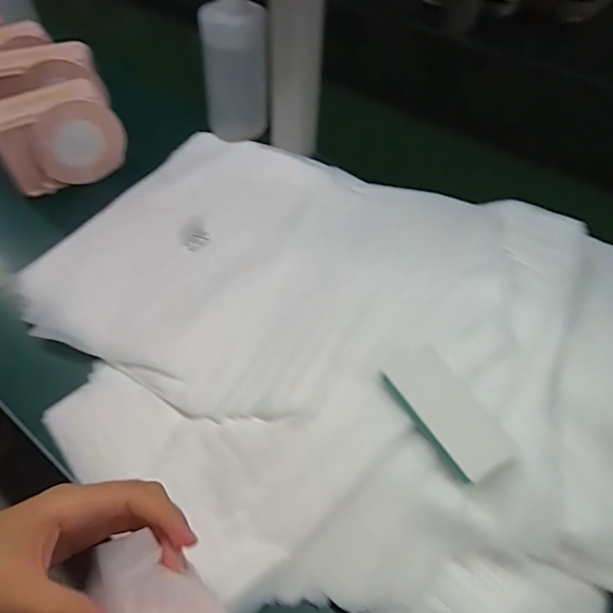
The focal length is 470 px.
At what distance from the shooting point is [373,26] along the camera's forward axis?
925 mm

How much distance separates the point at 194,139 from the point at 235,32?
145 millimetres

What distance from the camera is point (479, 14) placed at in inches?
31.96

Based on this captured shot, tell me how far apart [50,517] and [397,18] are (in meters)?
1.002

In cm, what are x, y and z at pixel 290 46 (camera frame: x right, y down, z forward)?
(-1.8, -27.5, 50.8)

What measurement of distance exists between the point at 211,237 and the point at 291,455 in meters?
0.266

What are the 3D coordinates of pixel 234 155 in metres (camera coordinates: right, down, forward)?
(-0.090, -0.187, 0.586)

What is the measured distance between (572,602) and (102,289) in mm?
448

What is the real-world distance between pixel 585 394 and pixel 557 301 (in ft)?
0.257

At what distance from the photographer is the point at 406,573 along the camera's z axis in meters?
0.305

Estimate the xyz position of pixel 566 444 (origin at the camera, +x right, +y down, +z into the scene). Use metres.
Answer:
(0.175, 0.094, 0.328)

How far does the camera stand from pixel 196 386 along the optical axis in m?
0.379

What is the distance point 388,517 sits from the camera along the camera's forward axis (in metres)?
0.313

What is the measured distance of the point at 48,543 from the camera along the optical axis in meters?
0.228

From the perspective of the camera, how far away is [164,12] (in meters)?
1.007

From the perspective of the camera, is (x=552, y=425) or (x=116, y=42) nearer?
(x=552, y=425)

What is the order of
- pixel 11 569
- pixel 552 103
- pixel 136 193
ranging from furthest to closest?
pixel 552 103 > pixel 136 193 > pixel 11 569

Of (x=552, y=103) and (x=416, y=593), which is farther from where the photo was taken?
(x=552, y=103)

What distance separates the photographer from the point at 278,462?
0.337 metres

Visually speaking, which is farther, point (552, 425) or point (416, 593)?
point (552, 425)

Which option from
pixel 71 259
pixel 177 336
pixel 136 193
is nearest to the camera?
pixel 177 336

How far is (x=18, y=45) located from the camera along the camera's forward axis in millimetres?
555

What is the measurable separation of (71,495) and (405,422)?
8.38 inches
